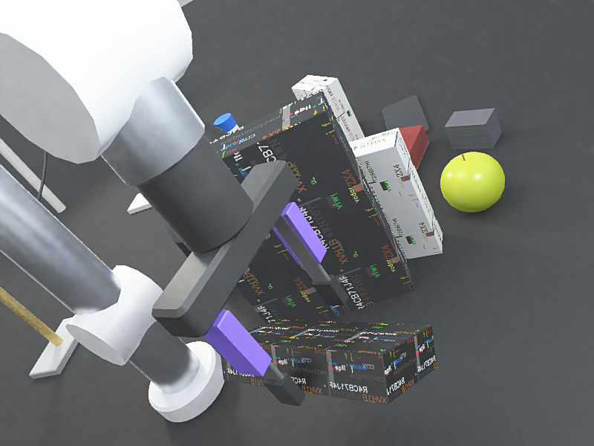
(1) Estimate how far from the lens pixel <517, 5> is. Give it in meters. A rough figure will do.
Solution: around 1.12 meters
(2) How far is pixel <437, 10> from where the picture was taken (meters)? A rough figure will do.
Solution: around 1.32 meters
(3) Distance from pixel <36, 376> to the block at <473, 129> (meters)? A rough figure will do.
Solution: around 0.87 meters
